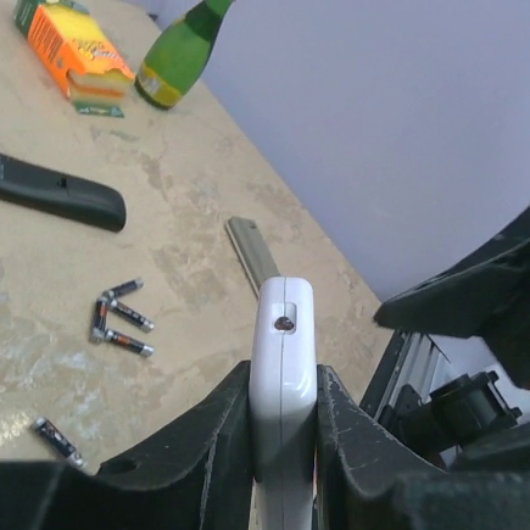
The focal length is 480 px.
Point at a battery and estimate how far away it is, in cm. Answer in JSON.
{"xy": [45, 429], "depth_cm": 31.6}
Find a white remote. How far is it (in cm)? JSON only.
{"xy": [284, 378], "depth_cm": 11.3}
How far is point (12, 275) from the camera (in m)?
0.366
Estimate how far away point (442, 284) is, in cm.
23.0
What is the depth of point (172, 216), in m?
0.549
